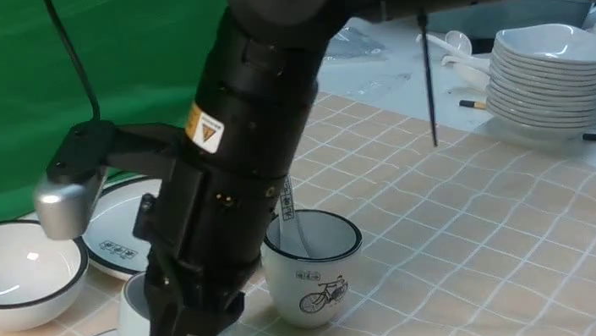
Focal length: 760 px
The spot at pixel (x=481, y=221) and the spot at pixel (x=373, y=278): which is further from the camera? Format: JSON
=> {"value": "spot at pixel (x=481, y=221)"}
Compare the depth of the spot at pixel (x=547, y=66) and the spot at pixel (x=317, y=31); which is closer to the camera? Format: JSON
=> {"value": "spot at pixel (x=317, y=31)"}
Kindly provide the distance between the spot at pixel (x=481, y=221) and the spot at pixel (x=79, y=12). Measure in inches. Format: JSON
=> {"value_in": 17.6}
From this vantage point, how far off is the spot at pixel (x=79, y=12) in inches? Format: JSON
=> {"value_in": 29.0}
Compute the depth of the spot at pixel (x=494, y=292) in camera coordinates. Measure in inches. Format: JSON
=> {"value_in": 26.4}
